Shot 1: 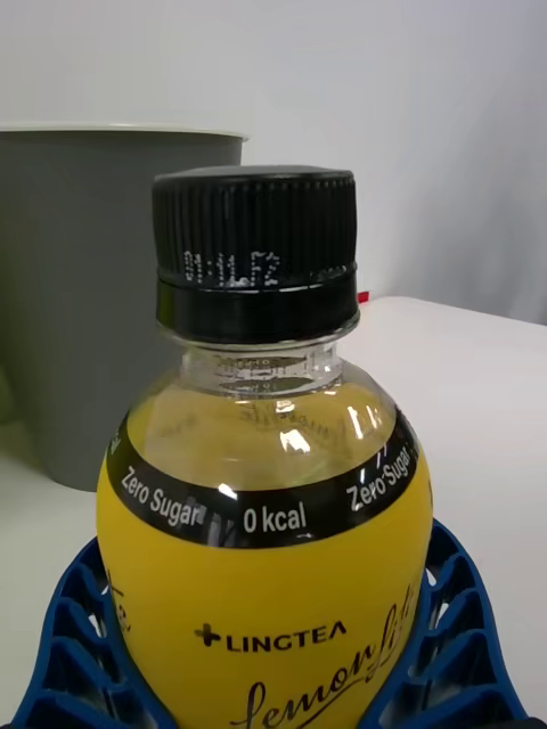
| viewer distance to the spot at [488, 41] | 699mm |
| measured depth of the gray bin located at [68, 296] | 253mm |
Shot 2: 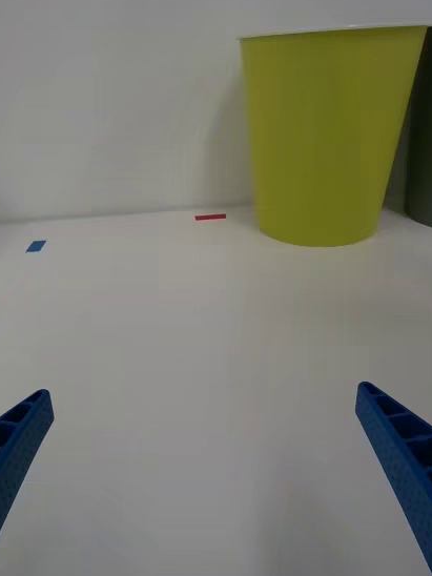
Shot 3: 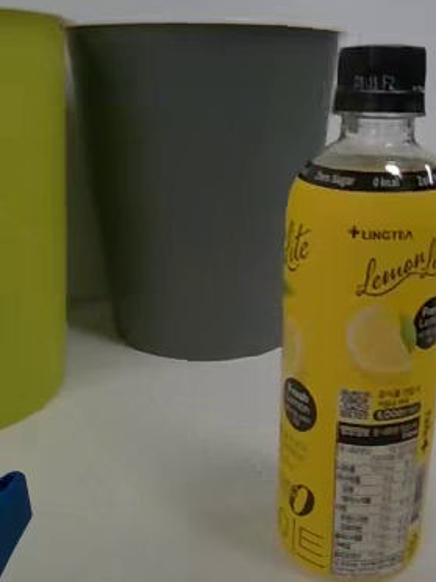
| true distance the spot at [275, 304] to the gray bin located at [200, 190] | 105mm |
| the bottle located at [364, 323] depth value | 207mm |
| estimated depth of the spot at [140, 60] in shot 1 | 398mm |
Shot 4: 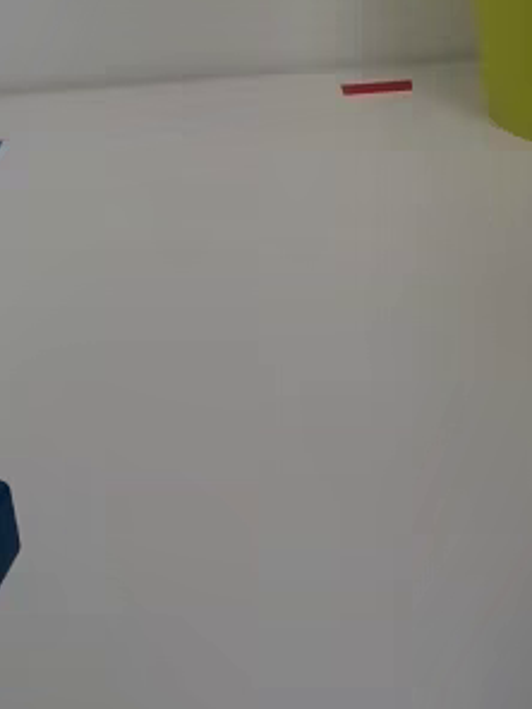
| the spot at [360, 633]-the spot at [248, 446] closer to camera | the spot at [360, 633] |
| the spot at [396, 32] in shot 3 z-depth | 704mm |
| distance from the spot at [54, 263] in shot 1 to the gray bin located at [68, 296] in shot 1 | 20mm |
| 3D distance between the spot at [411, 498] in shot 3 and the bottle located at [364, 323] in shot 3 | 83mm |
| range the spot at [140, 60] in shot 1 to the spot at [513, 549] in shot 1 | 480mm |
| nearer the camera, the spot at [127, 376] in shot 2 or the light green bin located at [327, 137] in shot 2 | the spot at [127, 376] in shot 2 |
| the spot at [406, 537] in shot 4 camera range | 291mm |
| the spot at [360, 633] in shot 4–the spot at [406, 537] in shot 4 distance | 36mm |
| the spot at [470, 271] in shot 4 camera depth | 405mm |
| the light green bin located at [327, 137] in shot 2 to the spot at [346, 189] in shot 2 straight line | 66mm |
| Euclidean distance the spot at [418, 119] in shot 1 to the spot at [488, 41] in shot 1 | 199mm |
